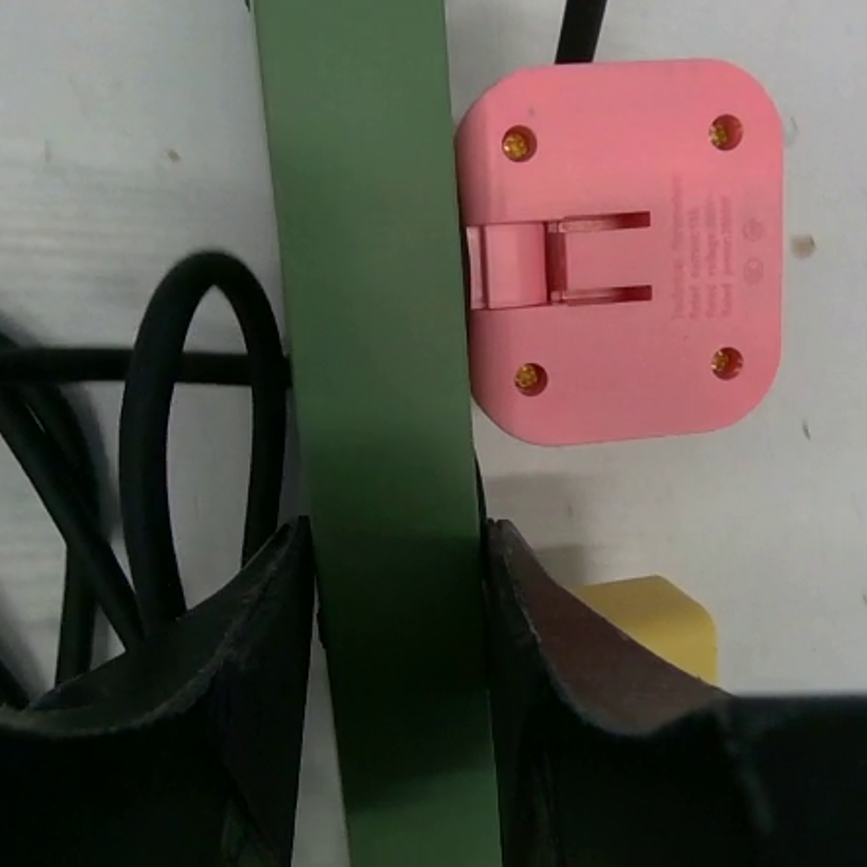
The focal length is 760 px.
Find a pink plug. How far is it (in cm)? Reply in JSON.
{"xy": [619, 184], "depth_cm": 12.8}
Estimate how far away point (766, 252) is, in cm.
13.4
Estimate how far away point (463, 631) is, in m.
0.129
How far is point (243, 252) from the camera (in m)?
0.165
